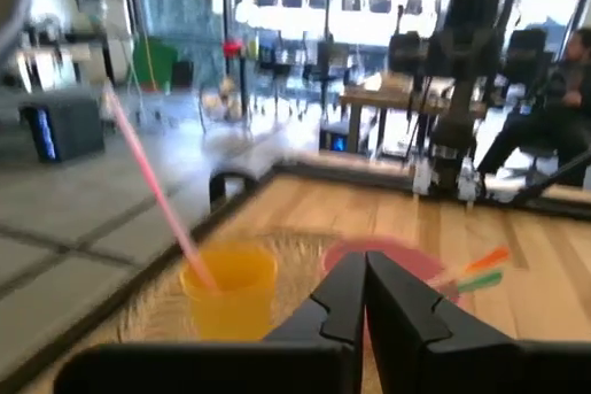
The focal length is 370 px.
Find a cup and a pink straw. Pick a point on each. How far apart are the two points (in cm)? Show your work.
Cup: pixel (231, 308), depth ≈ 30.4 cm
Pink straw: pixel (200, 271), depth ≈ 31.7 cm
Difference in the image plane ≈ 4.1 cm
Depth difference = 31.7 − 30.4 = 1.3 cm
Distance = √(difference in the image plane² + depth difference²) = √(4.1² + 1.3²) = 4.3 cm
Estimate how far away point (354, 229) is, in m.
0.645
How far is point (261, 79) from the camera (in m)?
4.679
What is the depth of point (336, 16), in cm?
435.5
